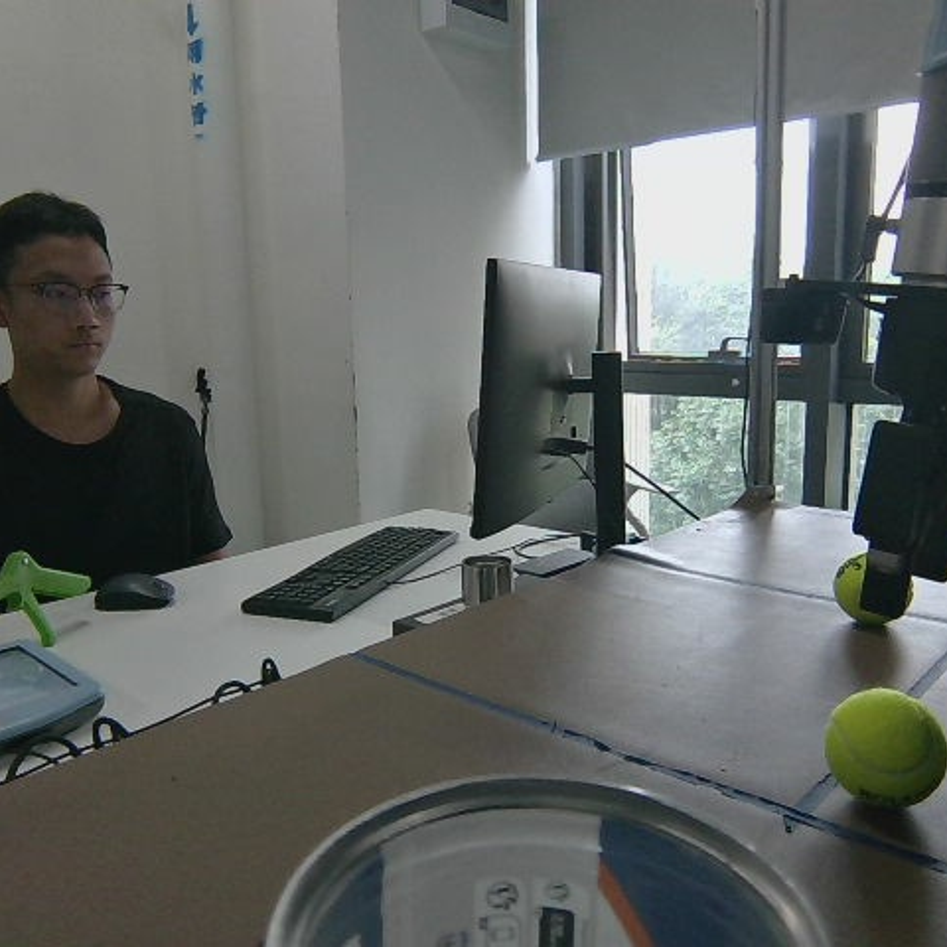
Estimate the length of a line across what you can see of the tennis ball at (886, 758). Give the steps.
Real size ≈ 6.5 cm
Opposite edges: (886, 689), (886, 805)
Size in pixels = 805 - 689 = 116 px
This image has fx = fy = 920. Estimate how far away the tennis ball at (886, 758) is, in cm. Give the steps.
Depth = focal length * real size / size in pixels = 920 * 6.5 / 116 = 51.6 cm
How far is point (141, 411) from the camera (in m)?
1.532
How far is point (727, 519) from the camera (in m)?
1.266
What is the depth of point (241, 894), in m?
0.473
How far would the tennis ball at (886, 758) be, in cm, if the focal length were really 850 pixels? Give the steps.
Depth = focal length * real size / size in pixels = 850 * 6.5 / 116 = 47.6 cm
